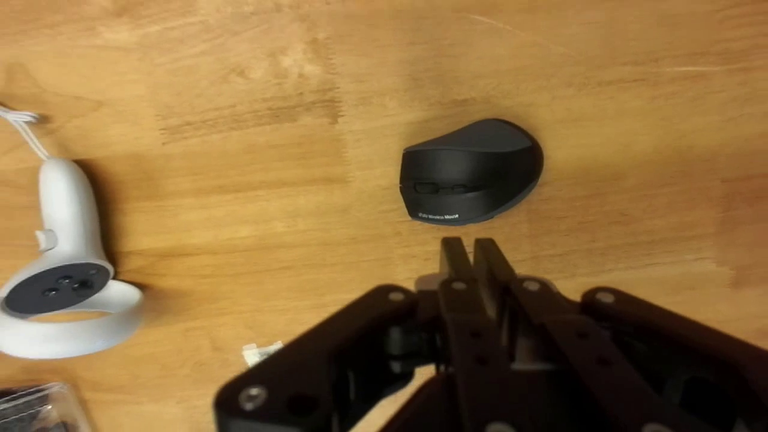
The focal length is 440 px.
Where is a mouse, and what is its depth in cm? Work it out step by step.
Location: (470, 171)
Edge pixels: (403, 200), (541, 148)
Size in the image = √((541 - 403)² + (200 - 148)²) = 147 px
Actual size ≈ 10.3 cm
Depth = focal length × actual size / size in the image = 440 × 10.3 / 147 = 30.8 cm
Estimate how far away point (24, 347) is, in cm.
28.1
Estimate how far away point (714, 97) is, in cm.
30.8
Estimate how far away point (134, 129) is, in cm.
32.2
